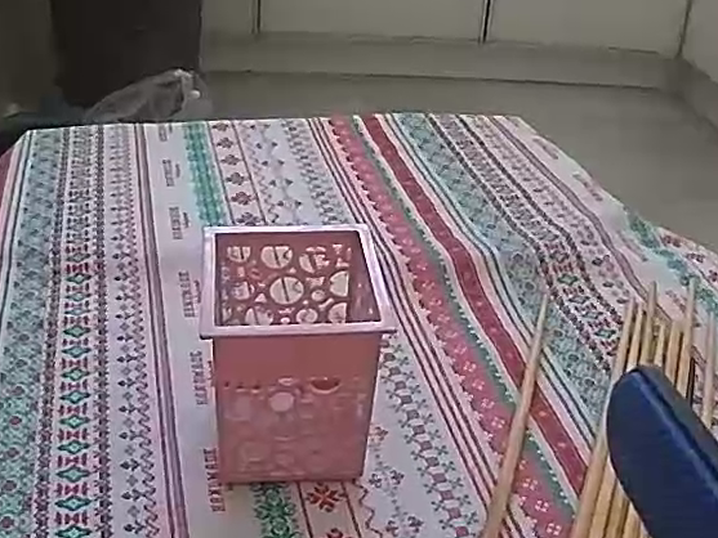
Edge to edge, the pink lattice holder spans 6.9cm.
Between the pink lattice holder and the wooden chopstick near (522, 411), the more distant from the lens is the wooden chopstick.
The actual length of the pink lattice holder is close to 12.2cm.
